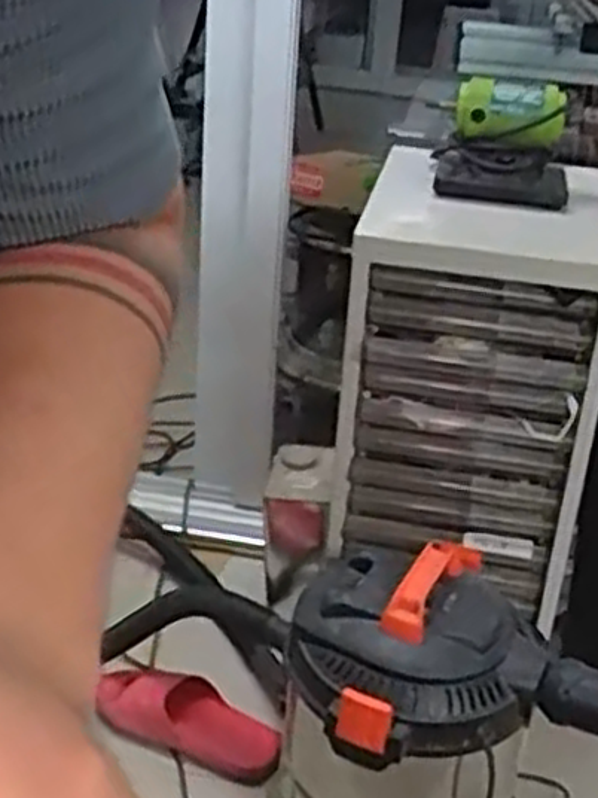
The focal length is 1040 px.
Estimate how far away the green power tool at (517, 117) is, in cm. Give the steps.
Opposite edges: (454, 107), (566, 119)
Actual size across the view ≈ 13.6 cm
Size in pixels = √((566 − 454)² + (119 − 107)²) = 113 px
Distance = focal length × actual size / size in pixels = 1040 × 13.6 / 113 = 125.2 cm
